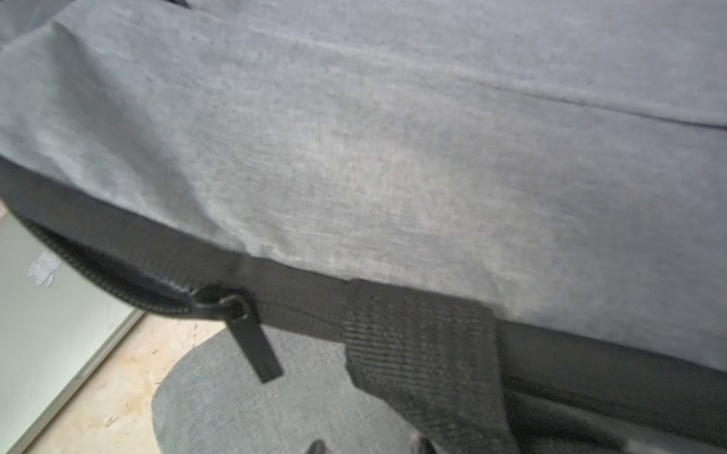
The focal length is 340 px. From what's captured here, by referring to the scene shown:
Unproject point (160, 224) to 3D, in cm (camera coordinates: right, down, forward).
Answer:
(-5.0, 0.0, 8.4)

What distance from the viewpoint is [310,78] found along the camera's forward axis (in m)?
0.105

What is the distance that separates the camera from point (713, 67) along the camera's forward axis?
10.3 centimetres

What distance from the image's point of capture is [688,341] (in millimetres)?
71

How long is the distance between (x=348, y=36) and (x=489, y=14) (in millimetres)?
50

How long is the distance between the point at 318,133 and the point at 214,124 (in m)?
0.030

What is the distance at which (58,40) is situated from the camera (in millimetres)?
103

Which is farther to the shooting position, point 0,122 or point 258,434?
point 258,434

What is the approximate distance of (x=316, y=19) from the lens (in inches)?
4.90

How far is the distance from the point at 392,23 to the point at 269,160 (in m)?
0.065

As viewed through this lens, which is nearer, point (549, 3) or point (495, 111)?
point (495, 111)

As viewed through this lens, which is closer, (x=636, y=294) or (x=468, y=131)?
(x=636, y=294)

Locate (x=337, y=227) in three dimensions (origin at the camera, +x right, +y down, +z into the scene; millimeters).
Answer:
(-6, 0, 86)

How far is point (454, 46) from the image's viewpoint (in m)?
0.114

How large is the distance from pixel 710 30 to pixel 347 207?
129mm

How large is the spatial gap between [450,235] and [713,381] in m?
0.061

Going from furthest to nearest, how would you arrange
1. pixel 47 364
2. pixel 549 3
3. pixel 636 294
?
pixel 47 364 → pixel 549 3 → pixel 636 294

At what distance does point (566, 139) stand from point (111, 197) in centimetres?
12.3

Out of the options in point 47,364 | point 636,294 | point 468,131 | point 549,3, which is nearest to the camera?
point 636,294

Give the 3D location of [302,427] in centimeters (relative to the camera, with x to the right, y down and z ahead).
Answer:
(-2.5, 7.8, 13.5)

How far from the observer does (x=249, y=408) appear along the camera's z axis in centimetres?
14.4

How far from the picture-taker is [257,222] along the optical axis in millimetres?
86

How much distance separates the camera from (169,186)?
0.291 feet
